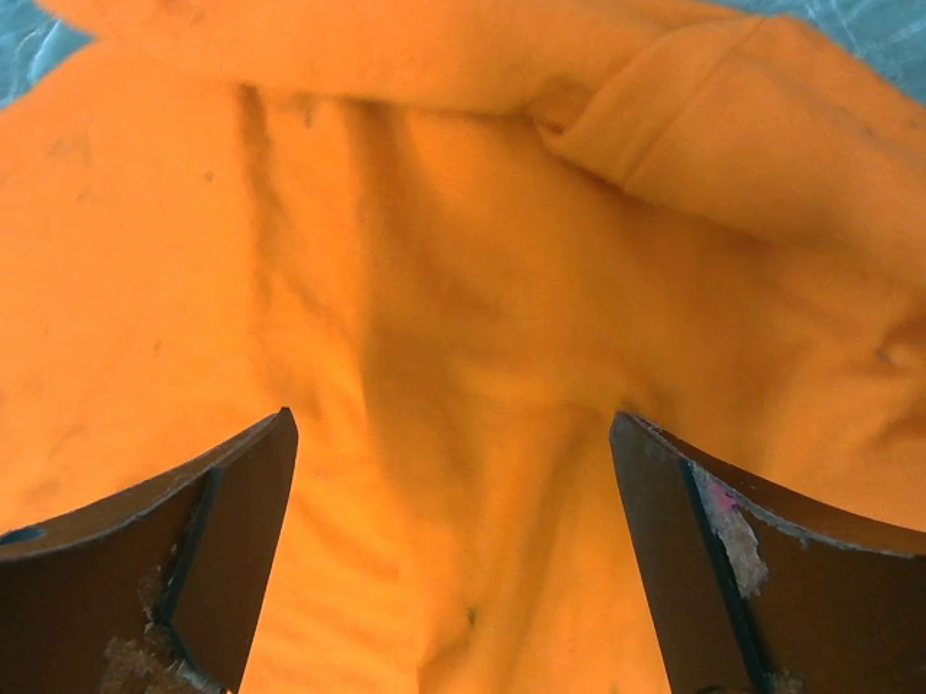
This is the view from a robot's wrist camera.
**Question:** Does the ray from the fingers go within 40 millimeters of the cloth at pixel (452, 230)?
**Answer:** yes

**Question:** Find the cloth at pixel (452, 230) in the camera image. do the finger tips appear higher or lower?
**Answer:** lower

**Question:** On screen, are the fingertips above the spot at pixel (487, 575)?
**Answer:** yes

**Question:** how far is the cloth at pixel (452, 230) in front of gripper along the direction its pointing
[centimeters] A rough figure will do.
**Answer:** ~5 centimeters

